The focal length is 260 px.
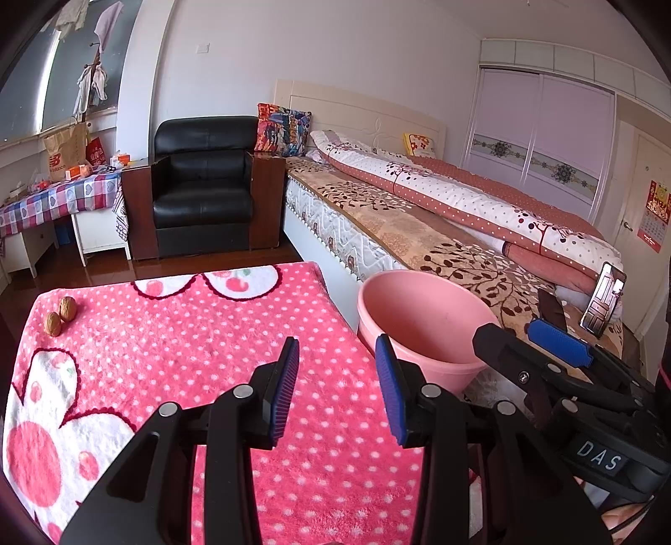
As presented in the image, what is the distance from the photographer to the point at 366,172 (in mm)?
1102

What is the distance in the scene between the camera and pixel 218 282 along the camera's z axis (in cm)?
35.7

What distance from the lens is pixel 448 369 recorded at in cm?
24.6

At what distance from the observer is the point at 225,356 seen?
10.32 inches

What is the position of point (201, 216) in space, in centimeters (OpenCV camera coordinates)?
(-69.4, -31.1, 117.8)

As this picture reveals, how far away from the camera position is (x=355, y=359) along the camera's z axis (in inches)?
11.11

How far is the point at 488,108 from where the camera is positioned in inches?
84.62

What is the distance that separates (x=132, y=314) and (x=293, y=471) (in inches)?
11.22

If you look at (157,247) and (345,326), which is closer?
(345,326)

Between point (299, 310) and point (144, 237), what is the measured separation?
49.67 inches

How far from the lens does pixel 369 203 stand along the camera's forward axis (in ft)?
2.78

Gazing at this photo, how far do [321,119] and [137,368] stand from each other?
197.6 cm

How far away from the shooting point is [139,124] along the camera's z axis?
116.2 cm

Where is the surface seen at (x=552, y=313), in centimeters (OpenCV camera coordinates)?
(44.1, 7.6, 38.8)

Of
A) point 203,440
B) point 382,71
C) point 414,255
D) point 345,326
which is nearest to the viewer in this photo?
point 203,440

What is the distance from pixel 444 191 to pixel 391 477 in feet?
2.63

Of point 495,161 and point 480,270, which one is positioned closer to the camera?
point 480,270

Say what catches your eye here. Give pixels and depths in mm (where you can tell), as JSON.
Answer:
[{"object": "pink dotted table cover", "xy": [176, 343], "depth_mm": 257}, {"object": "bed", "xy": [419, 226], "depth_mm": 702}, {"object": "black armchair", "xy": [201, 188], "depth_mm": 1232}, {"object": "pink plastic bucket", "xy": [424, 323], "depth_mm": 460}, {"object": "checked cloth", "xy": [58, 196]}]
